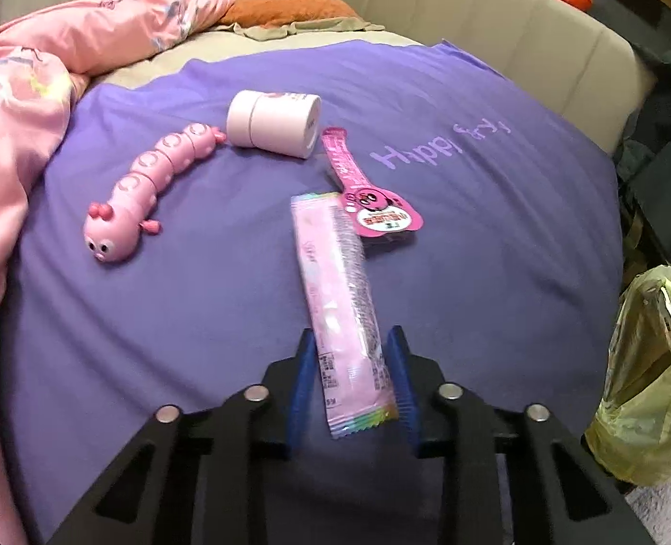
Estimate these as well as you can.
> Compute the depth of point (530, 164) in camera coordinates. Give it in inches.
10.3 inches
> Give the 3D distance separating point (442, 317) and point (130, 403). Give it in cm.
15.6 centimetres
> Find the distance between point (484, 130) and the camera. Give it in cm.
29.5 centimetres
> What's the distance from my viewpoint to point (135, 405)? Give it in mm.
96 millimetres
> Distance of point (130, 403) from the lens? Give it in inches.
3.8 inches
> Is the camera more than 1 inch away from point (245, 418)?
Yep
